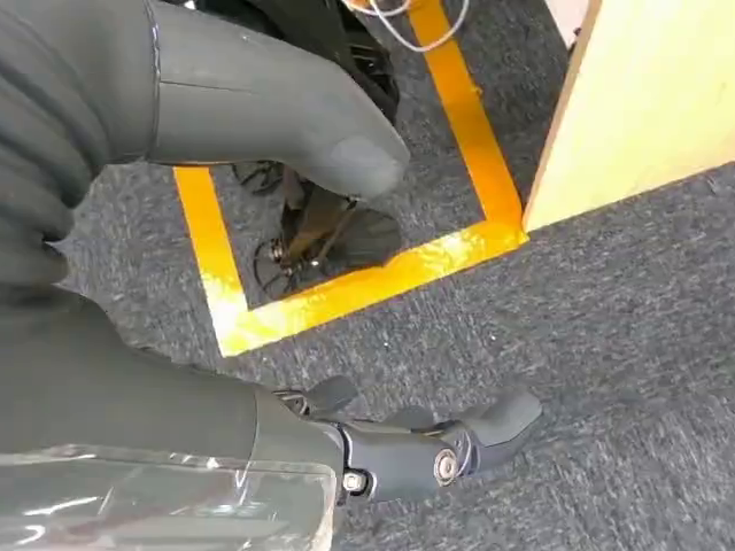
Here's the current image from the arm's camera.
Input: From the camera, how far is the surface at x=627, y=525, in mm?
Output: Around 662 mm.
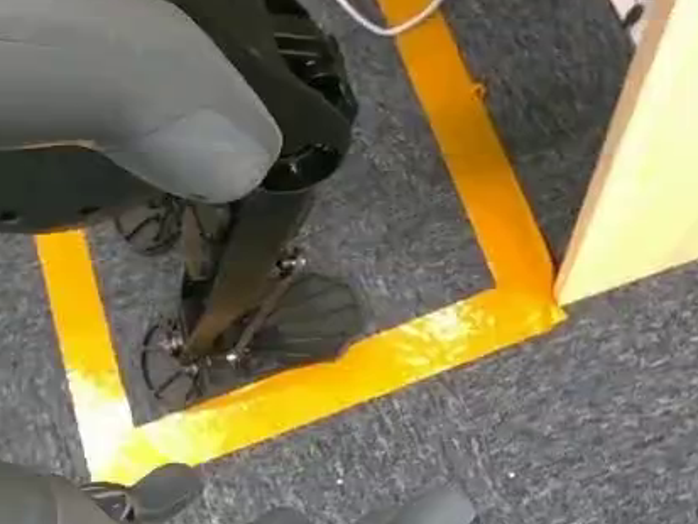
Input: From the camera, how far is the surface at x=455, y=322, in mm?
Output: Around 776 mm.
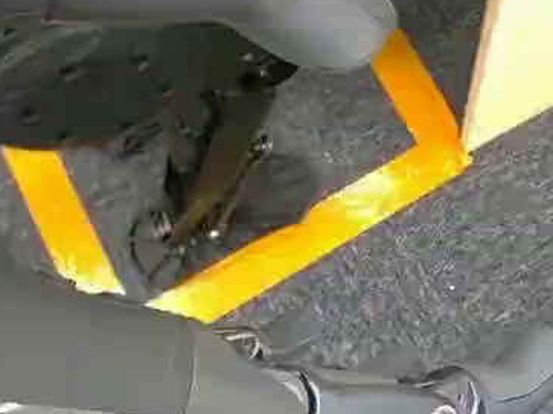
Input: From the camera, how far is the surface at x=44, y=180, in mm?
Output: Around 927 mm.
